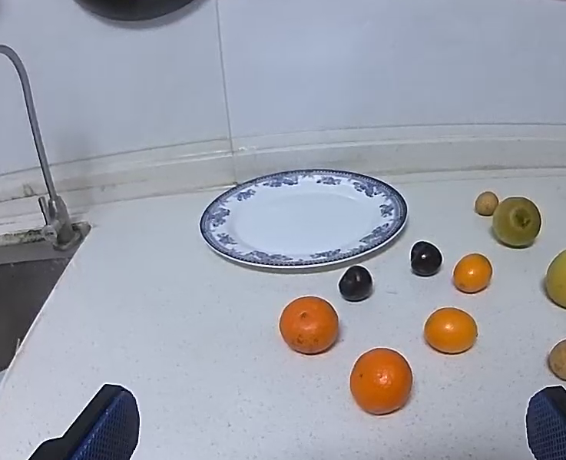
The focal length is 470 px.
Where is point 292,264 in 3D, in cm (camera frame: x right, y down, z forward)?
(0.9, 3.0, 40.9)

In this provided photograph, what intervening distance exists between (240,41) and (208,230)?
0.234 meters

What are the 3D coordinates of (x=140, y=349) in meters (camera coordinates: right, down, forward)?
(-0.112, 0.091, 0.346)

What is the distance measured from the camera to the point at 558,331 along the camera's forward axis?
311mm

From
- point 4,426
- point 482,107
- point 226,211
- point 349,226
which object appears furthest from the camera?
point 482,107

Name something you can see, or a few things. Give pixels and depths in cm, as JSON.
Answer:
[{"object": "blue-rimmed white plate", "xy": [382, 216], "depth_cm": 47.9}]

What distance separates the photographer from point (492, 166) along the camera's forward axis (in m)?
0.592

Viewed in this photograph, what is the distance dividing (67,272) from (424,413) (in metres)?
0.375

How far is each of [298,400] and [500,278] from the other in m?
0.214

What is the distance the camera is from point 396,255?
43.0 centimetres

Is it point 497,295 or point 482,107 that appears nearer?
point 497,295

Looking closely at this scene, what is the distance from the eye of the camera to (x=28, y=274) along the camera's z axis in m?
0.529

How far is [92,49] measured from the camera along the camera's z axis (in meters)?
0.528

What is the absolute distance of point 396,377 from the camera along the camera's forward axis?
0.258 meters

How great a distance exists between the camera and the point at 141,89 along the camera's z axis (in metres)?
0.557

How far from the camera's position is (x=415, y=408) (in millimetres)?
272

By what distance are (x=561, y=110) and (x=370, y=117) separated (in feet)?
0.918

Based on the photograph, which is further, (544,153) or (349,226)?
(544,153)
